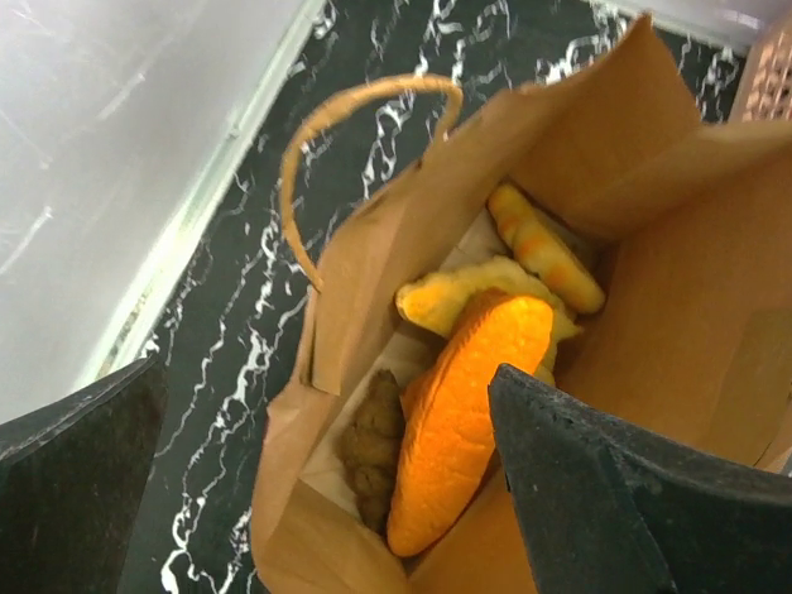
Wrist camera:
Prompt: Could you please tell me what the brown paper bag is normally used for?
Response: Carrying goods or shopping

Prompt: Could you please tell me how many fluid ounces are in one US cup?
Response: 8 fluid ounces

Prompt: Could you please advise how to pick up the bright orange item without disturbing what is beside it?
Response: Grip its sides gently and lift straight up

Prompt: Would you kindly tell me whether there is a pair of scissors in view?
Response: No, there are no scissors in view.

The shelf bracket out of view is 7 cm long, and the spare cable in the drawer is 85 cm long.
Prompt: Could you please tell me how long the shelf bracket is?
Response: 7 cm

Prompt: Tell me how much farther the gripper must advance to line up with the golden slashed baguette at (546, 247).
Response: The golden slashed baguette at (546, 247) is 8.8 inches ahead.

